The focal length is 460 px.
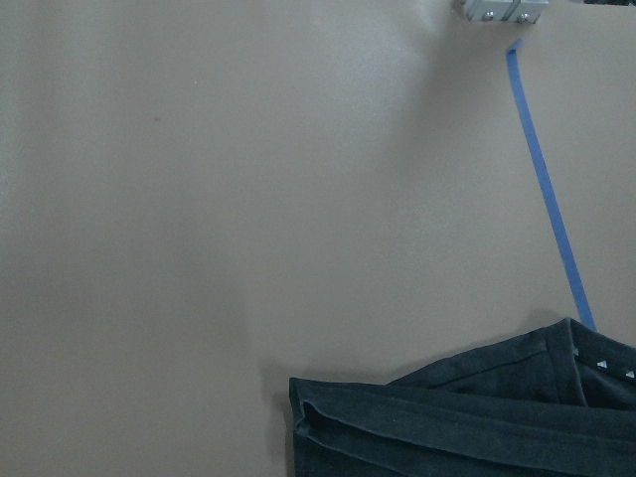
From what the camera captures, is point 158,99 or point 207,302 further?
point 158,99

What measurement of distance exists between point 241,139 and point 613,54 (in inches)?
13.17

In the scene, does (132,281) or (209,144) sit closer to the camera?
(132,281)

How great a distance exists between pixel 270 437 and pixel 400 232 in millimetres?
153

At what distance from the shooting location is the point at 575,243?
0.333 m

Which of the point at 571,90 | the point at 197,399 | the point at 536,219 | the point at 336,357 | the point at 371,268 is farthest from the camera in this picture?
the point at 571,90

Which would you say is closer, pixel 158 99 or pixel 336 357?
pixel 336 357

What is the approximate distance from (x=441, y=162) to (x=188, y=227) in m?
0.184

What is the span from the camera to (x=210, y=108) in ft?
1.048

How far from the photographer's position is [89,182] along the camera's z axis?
0.289 m

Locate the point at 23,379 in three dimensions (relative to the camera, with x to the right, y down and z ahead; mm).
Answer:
(-159, 75, 249)

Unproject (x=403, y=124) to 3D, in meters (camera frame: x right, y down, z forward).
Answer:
(0.063, -0.086, 0.341)

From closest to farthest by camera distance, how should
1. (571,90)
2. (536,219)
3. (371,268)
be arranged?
(371,268), (536,219), (571,90)

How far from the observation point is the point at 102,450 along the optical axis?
0.801 feet

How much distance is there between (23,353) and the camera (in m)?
0.253

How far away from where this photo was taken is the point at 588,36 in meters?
0.402

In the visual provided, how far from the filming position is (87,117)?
11.92 inches

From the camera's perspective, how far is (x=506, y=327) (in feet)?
1.001

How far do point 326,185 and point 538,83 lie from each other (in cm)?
20.4

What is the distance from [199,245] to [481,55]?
10.71 inches

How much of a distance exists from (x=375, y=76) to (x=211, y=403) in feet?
0.843

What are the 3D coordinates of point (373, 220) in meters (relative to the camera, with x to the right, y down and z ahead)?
(0.037, -0.014, 0.313)

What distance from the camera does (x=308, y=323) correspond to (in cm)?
28.4
